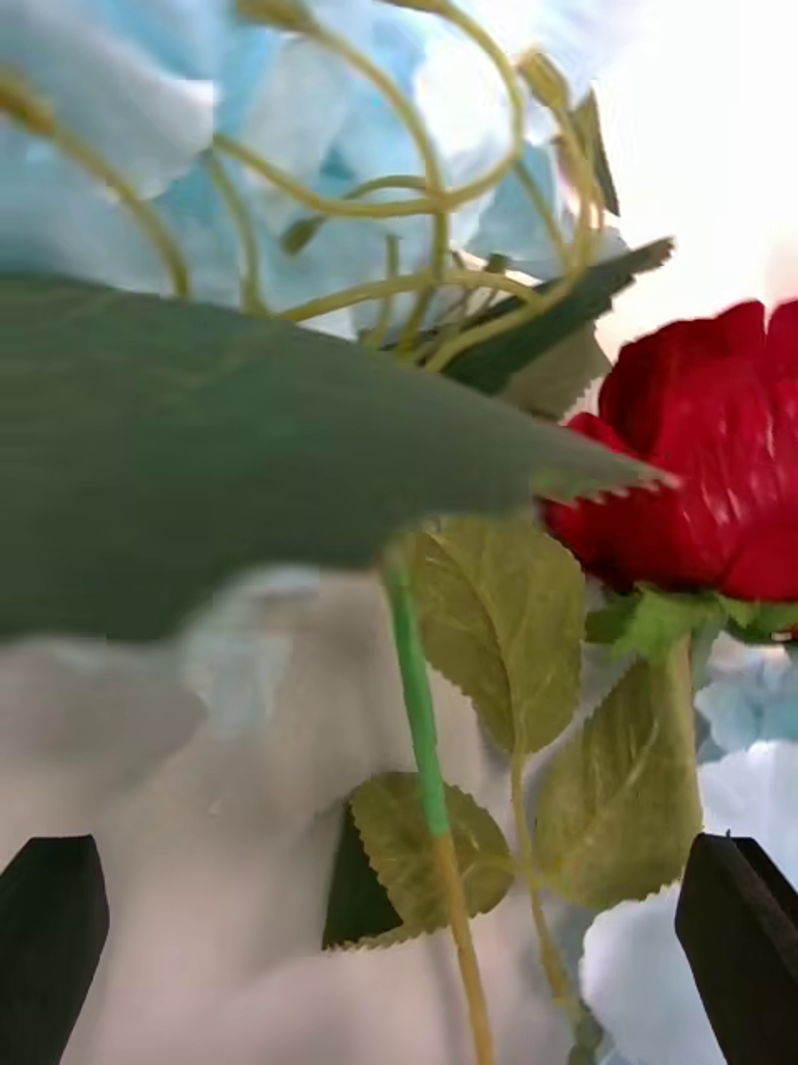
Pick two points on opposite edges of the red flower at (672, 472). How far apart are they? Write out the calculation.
Real size ≈ 5.4 cm
Edge pixels: (672, 325), (672, 589)
Size in the image = 589 - 325 = 264 px
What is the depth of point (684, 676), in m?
0.12
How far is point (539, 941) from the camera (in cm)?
14.2
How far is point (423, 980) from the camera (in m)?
0.13
